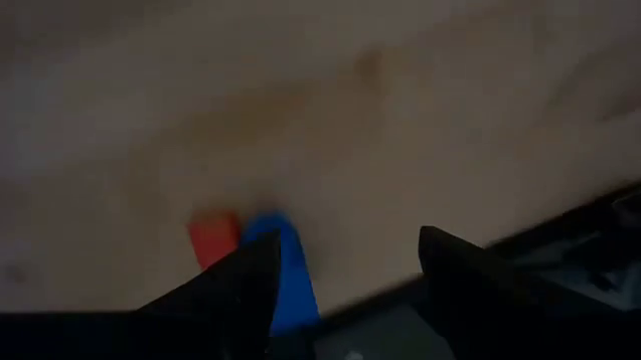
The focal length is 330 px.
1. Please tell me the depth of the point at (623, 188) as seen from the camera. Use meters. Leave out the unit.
0.240
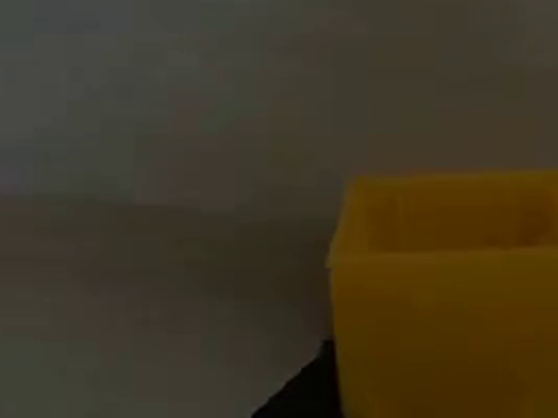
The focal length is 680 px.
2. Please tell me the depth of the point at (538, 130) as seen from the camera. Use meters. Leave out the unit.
0.089
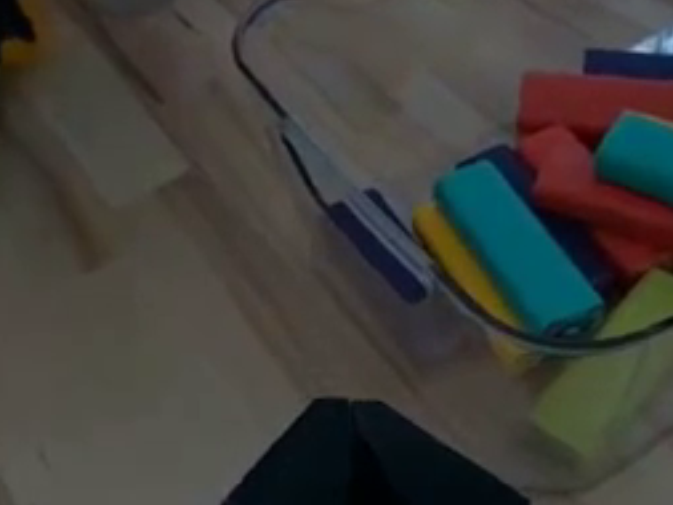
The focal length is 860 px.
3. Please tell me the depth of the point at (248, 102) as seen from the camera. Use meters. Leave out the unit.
0.419
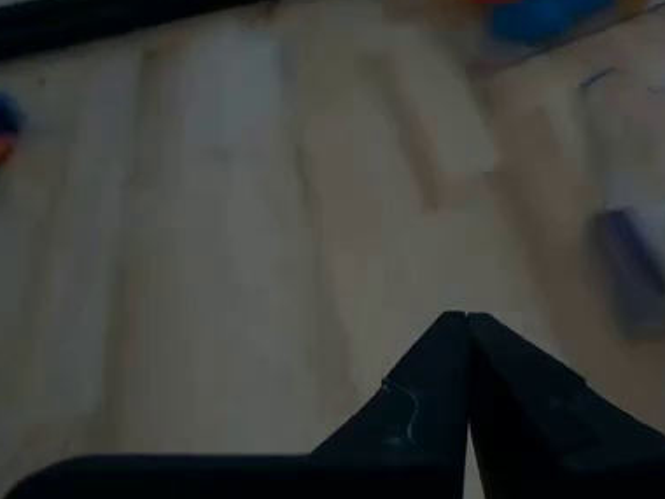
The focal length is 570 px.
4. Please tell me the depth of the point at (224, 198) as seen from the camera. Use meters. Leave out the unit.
0.419
